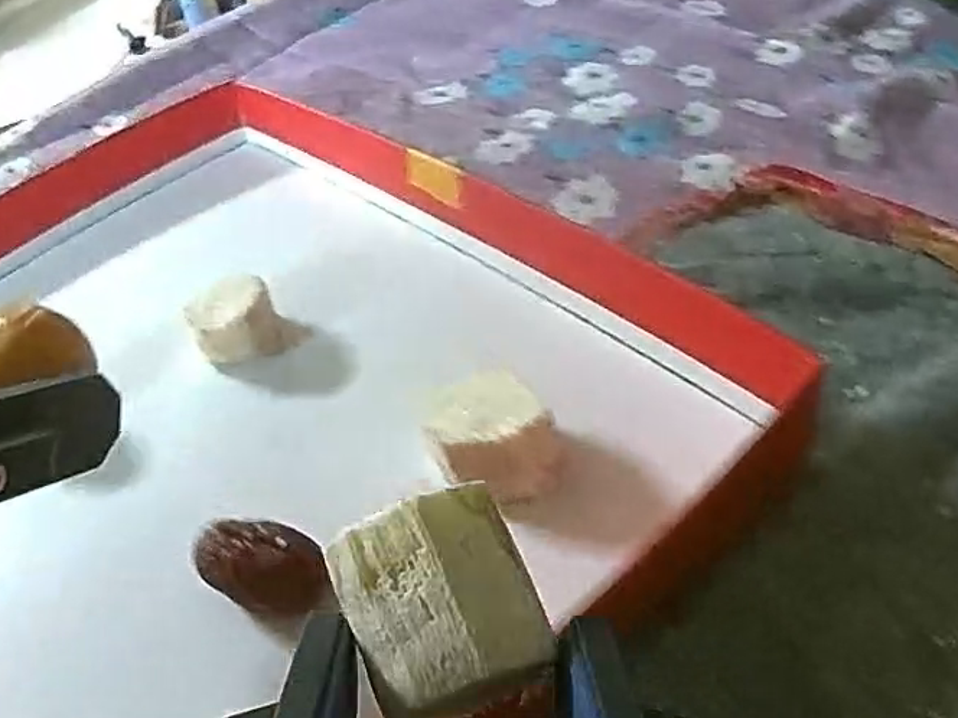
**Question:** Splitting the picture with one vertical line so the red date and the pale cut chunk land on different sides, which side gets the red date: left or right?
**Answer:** left

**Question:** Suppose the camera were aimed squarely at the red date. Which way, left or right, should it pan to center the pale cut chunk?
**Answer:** right

